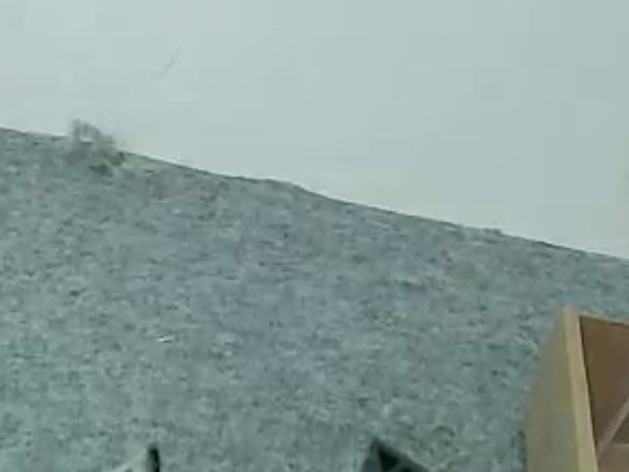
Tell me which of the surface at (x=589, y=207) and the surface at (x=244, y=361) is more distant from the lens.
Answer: The surface at (x=589, y=207), I'd say.
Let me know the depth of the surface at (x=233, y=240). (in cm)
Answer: Roughly 51.4 centimeters.
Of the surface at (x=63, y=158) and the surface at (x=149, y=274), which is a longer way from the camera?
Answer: The surface at (x=63, y=158) lies farther out.
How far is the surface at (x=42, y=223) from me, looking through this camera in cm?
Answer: 50.2 centimeters or so.
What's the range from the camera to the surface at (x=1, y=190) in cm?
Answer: I'd say 52.1 centimeters.
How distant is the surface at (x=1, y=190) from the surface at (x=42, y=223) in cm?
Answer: approx 3.8 centimeters
